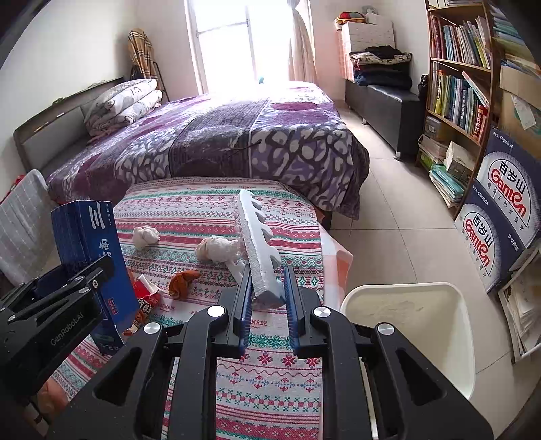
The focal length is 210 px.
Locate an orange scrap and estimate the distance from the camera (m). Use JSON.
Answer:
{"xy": [183, 281], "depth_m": 0.282}

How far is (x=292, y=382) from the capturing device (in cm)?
18.8

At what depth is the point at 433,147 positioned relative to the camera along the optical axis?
0.77 metres

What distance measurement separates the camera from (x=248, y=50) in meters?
1.85

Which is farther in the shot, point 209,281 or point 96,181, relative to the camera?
point 96,181

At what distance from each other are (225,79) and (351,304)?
2752mm

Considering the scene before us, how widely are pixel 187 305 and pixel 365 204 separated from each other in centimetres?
75.2

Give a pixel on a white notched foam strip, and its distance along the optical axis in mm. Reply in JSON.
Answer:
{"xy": [259, 237], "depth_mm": 131}

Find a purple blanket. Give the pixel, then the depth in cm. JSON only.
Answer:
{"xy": [237, 142], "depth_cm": 53.0}

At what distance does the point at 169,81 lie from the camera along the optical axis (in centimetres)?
204.0

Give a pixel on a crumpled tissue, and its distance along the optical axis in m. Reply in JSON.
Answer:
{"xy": [145, 236], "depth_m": 0.352}

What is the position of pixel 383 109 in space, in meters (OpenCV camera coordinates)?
(0.731, -0.718, 1.060)

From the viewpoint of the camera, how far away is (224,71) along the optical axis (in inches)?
81.15

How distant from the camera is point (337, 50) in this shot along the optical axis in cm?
164.2

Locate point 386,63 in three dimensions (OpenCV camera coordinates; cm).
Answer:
(92.0, -125.6, 110.2)

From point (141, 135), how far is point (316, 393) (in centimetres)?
105.6

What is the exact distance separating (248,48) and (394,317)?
2.74m

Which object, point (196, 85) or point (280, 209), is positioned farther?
point (196, 85)

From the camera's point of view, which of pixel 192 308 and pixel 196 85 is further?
pixel 196 85

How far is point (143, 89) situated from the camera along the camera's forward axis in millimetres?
1337

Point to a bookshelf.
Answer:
(456, 85)

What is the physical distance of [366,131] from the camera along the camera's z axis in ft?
4.68

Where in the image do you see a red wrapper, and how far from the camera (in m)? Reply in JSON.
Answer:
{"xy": [147, 294], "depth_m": 0.258}
